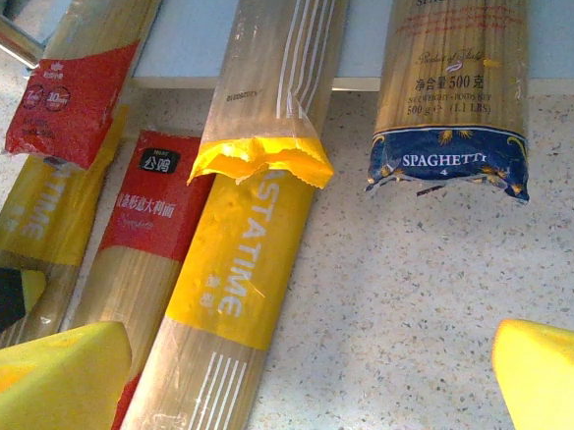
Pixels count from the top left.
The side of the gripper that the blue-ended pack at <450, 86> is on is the right.
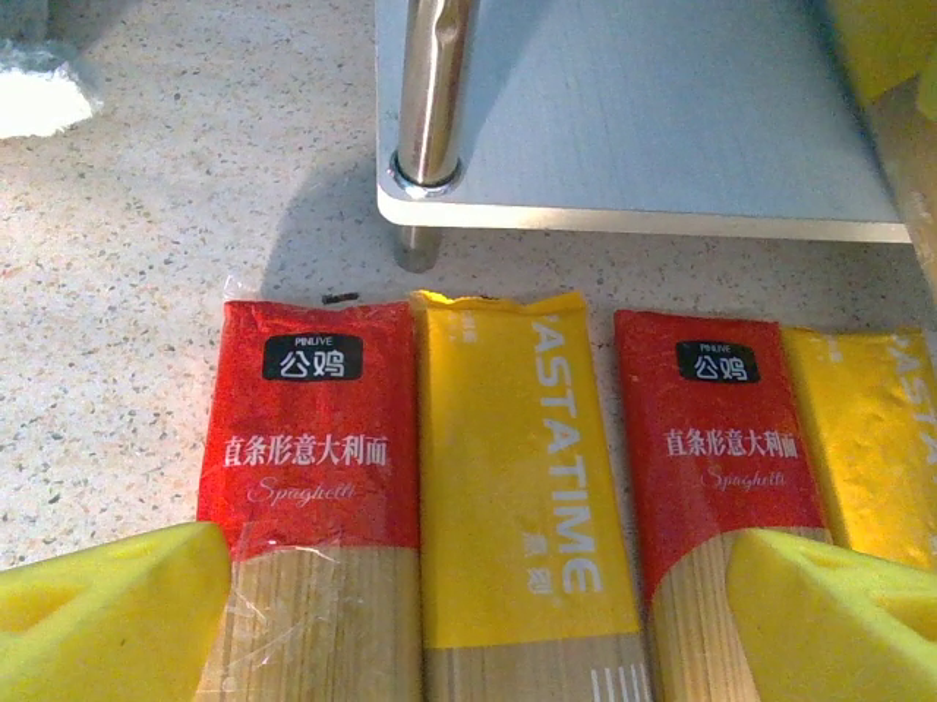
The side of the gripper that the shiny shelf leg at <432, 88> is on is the left.
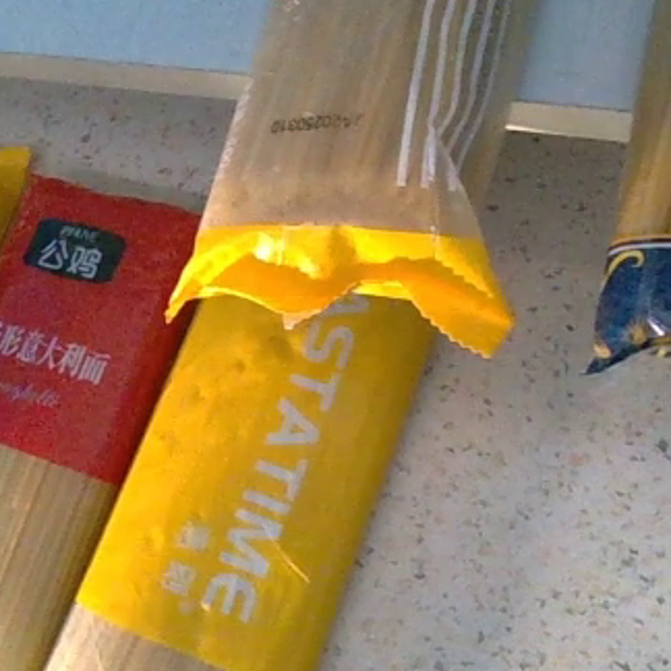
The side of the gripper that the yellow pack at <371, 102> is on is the right.
